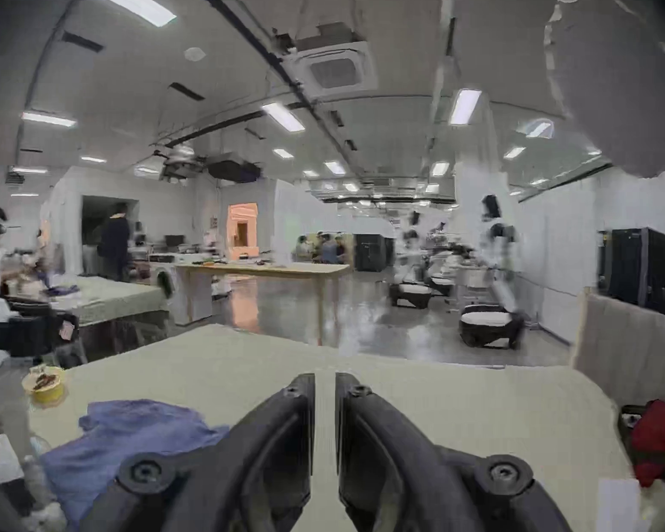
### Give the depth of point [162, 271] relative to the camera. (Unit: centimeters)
About 245.7cm.

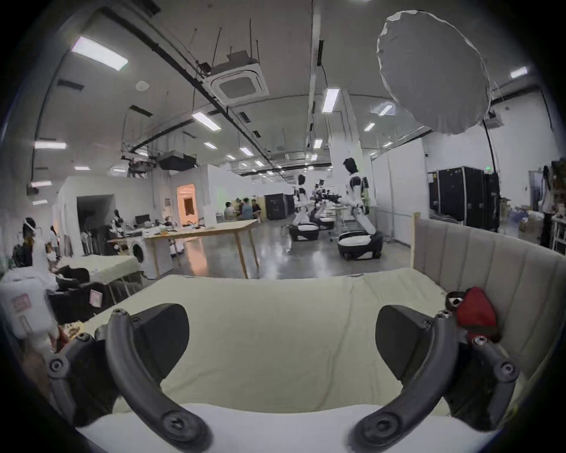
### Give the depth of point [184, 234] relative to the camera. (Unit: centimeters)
About 196.4cm.

